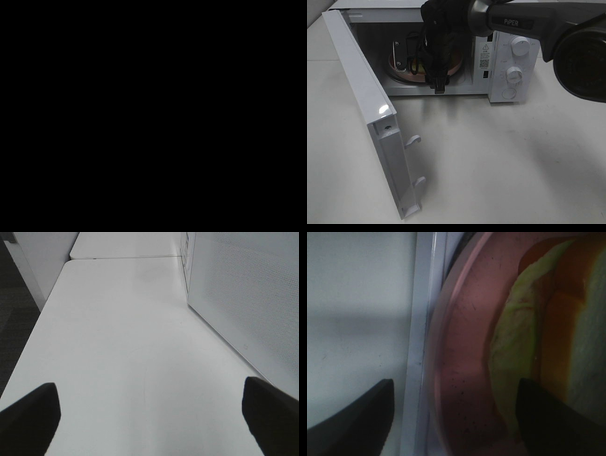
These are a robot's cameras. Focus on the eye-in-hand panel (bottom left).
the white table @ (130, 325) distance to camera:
50.1 cm
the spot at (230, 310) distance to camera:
40.3 cm
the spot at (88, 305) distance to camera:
55.3 cm
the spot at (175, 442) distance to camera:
33.4 cm
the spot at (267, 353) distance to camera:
36.3 cm
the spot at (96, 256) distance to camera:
70.5 cm
